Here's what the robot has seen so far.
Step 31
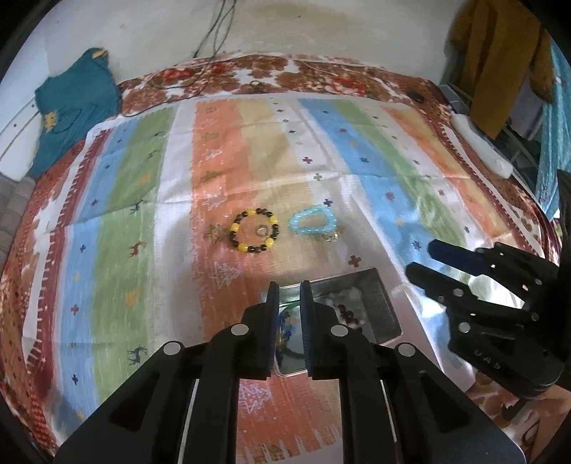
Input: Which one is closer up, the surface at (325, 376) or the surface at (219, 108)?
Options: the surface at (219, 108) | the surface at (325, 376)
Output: the surface at (325, 376)
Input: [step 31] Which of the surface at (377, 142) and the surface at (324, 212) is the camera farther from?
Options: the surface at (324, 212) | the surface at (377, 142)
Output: the surface at (377, 142)
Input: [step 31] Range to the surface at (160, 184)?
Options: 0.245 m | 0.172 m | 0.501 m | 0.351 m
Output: 0.351 m
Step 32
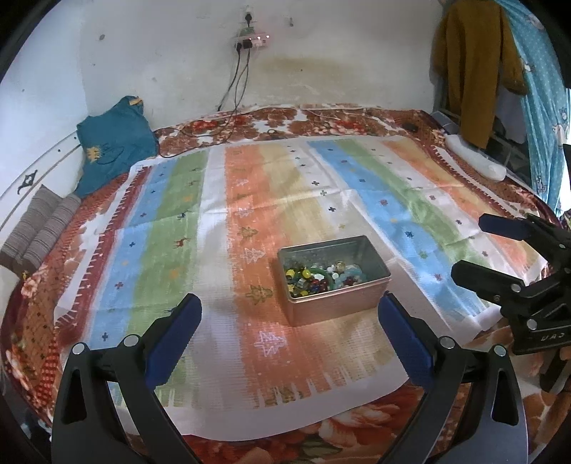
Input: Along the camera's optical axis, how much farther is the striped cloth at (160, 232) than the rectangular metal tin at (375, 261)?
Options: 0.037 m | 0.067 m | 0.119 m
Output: 0.119 m
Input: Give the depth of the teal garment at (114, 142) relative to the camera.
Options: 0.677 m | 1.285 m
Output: 0.677 m
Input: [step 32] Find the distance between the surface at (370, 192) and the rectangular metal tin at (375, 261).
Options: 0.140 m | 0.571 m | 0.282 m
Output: 0.282 m
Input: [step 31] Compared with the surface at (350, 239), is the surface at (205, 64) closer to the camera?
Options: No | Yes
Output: No
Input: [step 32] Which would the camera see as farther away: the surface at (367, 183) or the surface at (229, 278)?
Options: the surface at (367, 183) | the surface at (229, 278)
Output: the surface at (367, 183)
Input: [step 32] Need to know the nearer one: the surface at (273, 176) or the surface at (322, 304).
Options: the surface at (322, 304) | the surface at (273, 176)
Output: the surface at (322, 304)
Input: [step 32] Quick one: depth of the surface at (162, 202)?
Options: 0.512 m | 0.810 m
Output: 0.512 m
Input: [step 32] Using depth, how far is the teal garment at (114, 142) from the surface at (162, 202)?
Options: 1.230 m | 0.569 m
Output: 0.569 m
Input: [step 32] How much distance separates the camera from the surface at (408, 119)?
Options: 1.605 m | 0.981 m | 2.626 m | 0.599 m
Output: 0.981 m
